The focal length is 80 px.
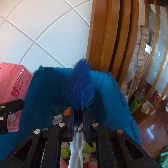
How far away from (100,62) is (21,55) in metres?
0.675

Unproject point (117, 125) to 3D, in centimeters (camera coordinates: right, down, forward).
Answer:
(12.4, 14.9, 24.5)

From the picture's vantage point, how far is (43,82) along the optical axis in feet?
1.292

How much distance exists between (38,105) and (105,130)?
0.373m

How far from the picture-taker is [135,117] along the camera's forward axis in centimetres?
93.4

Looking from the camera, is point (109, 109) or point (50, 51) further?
point (50, 51)

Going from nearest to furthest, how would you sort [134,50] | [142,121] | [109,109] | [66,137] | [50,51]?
[66,137] < [109,109] < [50,51] < [134,50] < [142,121]

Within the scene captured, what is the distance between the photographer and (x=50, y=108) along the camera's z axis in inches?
19.25

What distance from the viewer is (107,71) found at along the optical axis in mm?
696

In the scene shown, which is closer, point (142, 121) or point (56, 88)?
point (56, 88)

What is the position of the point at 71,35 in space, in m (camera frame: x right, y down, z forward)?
(-0.096, -0.388, 0.538)

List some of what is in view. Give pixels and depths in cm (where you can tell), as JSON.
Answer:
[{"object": "blue brush", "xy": [82, 84]}, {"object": "blue bin", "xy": [105, 93], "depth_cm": 39.1}]

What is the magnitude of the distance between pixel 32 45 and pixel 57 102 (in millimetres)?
485

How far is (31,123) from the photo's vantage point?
0.249 m

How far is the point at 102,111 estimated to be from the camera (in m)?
0.391

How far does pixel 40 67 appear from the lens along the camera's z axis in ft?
1.214

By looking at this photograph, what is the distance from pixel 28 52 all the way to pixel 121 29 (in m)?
0.778

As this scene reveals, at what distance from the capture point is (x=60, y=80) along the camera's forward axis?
0.436 metres
